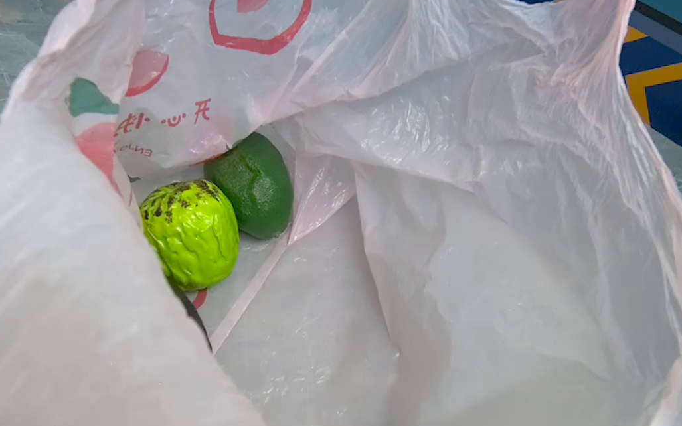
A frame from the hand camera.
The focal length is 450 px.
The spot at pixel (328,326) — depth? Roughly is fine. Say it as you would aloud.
thirty-three centimetres

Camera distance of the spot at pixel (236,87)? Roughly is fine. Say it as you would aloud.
twenty-seven centimetres

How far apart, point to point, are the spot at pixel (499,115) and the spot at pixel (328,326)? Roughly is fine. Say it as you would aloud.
eighteen centimetres

